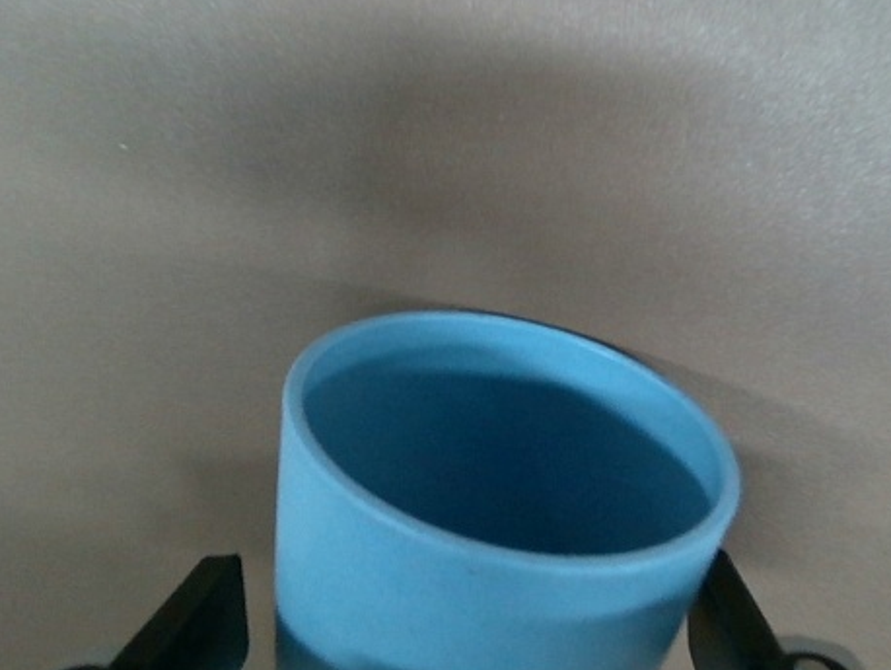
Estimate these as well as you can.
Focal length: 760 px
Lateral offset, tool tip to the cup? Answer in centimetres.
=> right: 0.8
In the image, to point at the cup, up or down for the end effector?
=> up
